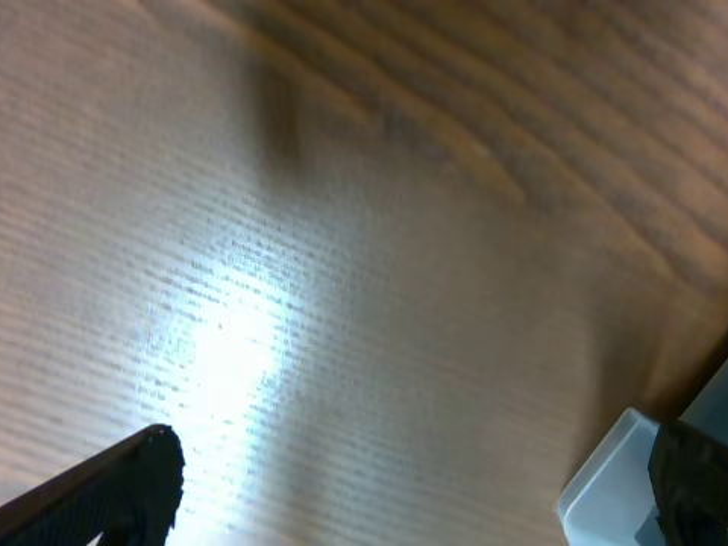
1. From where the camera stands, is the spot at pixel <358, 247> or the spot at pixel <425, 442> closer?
The spot at pixel <358, 247>.
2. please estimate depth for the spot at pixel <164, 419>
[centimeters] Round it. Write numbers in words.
Twenty centimetres.
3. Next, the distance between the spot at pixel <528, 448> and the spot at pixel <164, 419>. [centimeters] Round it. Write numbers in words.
Fifteen centimetres.
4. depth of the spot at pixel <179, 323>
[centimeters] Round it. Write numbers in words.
Nineteen centimetres.
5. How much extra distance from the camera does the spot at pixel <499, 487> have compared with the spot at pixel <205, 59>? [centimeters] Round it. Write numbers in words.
Six centimetres.
